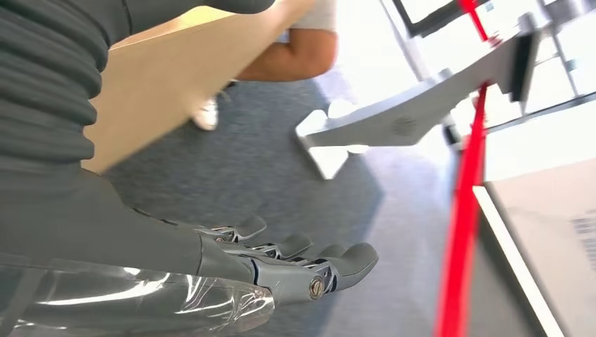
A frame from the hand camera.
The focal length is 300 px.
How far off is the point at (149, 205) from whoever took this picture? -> 38.9 inches.
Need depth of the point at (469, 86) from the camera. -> 42.9 inches.
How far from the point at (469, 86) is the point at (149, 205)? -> 46.9 inches.
